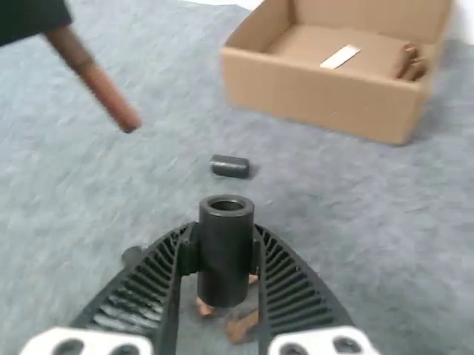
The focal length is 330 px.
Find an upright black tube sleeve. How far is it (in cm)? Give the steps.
Position in the image: (224, 247)
Endpoints: (225, 307), (226, 195)
Size in pixels = √((226 − 225)² + (307 − 195)²) = 112 px
Physical size ≈ 4.3 cm
Distance = focal length × physical size / size in pixels = 330 × 4.3 / 112 = 12.7 cm
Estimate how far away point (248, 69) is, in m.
0.322
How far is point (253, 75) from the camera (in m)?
0.324
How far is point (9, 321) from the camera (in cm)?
25.2
